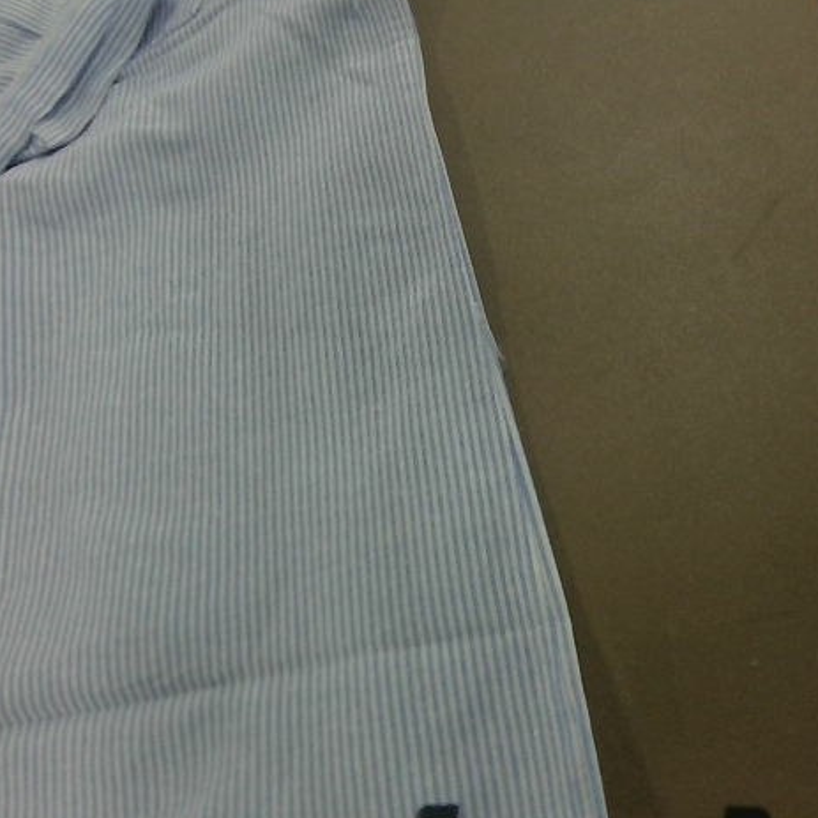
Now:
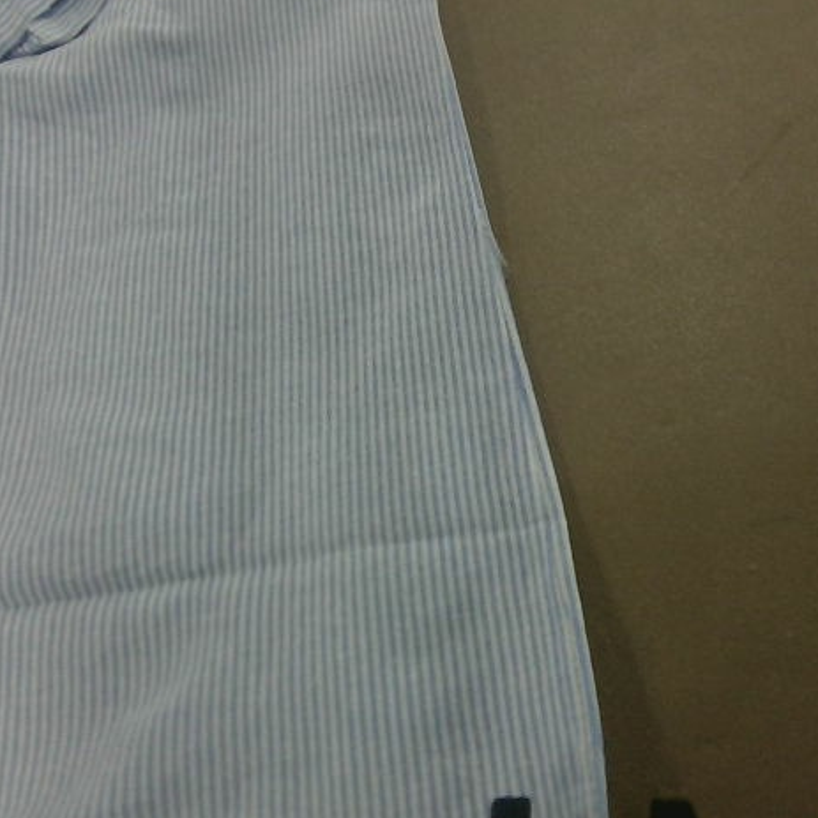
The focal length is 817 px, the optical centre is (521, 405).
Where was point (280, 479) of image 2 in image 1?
[293, 584]
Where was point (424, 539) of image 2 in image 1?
[434, 643]
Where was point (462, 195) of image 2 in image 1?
[457, 287]
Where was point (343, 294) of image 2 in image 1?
[347, 392]
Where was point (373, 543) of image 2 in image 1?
[385, 648]
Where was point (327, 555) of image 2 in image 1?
[341, 661]
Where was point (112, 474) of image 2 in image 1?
[133, 583]
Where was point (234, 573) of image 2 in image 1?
[253, 681]
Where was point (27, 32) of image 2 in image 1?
[32, 135]
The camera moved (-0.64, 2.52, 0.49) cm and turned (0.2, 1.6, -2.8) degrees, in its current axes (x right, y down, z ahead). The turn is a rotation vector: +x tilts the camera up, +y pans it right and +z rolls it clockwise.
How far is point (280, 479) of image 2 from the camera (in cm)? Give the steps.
In image 1: (293, 584)
Lens distortion: small
Without the rotation = (293, 584) rotated by (-0.2, -1.6, 2.8) degrees = (259, 576)
Disparity in y = 576 - 479 = 97 px
Pixels from centre = 576 - 405 = 171 px
Depth = (focal length × move down - pixels from centre × move ahead) / disparity = (817 × 2.52 - 171 × 0.49) / 97 = (2058.84 - 83.79) / 97 = 1975.05 / 97 = 20.4 cm
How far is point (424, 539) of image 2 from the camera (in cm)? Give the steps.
In image 1: (434, 643)
Lens distortion: small
Without the rotation = (434, 643) rotated by (-0.2, -1.6, 2.8) degrees = (399, 642)
Disparity in y = 642 - 539 = 103 px
Pixels from centre = 642 - 405 = 237 px
Depth = (focal length × move down - pixels from centre × move ahead) / disparity = (817 × 2.52 - 237 × 0.49) / 103 = (2058.84 - 116.13) / 103 = 1942.71 / 103 = 18.9 cm
